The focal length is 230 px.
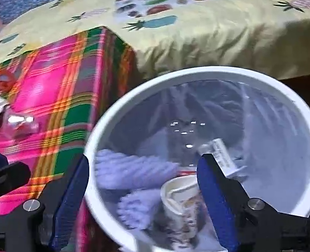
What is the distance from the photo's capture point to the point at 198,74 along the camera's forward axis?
0.29 metres

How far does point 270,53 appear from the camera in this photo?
0.56 meters

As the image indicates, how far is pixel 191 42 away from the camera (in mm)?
555

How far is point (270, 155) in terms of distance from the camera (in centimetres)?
27.3

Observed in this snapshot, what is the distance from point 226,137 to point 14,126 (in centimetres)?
30.4

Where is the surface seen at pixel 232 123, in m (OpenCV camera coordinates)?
(0.111, -0.003, 0.323)

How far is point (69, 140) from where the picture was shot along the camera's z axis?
26.5cm

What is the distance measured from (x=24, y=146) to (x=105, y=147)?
0.12m

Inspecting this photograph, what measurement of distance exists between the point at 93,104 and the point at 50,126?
6.7 cm

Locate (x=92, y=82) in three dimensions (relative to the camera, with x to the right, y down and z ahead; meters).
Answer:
(-0.096, -0.065, 0.345)

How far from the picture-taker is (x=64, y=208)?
0.08 meters

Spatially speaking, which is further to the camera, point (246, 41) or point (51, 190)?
point (246, 41)

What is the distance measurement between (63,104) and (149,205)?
20.0 cm

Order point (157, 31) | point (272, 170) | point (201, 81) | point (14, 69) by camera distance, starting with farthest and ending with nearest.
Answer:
point (157, 31) > point (14, 69) > point (201, 81) > point (272, 170)

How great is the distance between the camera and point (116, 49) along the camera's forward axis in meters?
0.48

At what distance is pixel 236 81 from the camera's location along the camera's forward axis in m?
0.28

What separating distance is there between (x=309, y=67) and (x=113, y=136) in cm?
62.6

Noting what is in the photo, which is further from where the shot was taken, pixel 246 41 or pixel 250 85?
pixel 246 41

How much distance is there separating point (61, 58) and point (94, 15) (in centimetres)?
53.4

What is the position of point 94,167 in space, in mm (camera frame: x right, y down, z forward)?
(-59, 41, 224)

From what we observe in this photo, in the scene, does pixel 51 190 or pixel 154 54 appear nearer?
pixel 51 190

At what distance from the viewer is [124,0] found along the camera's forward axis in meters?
0.94

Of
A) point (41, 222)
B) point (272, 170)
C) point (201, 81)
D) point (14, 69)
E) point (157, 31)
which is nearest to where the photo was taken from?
point (41, 222)
